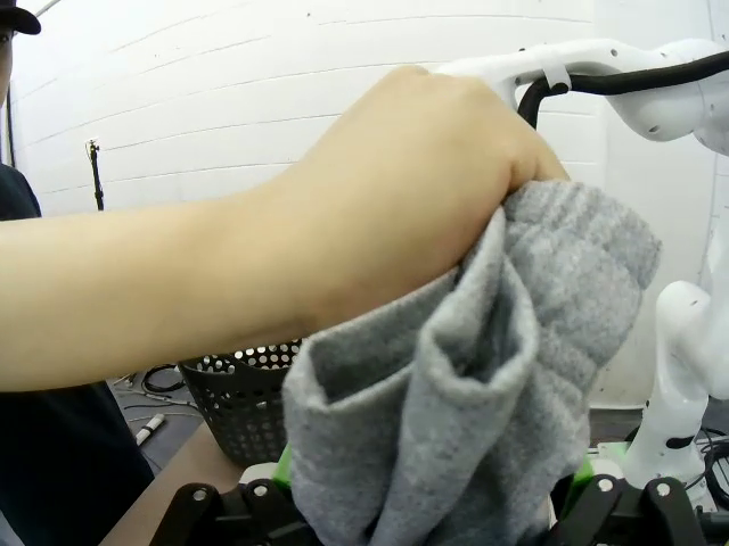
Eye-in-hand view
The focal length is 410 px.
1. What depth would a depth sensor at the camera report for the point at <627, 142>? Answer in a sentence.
The distance from the camera to the point at <627, 142> is 1.47 metres.
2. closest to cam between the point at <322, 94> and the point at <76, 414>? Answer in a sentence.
Of the two, the point at <322, 94> and the point at <76, 414>, the one nearest the camera is the point at <76, 414>.
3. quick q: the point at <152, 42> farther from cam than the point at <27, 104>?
no
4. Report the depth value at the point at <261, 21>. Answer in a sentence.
The point at <261, 21> sits 1.65 metres from the camera.
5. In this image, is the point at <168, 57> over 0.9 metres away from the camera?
yes
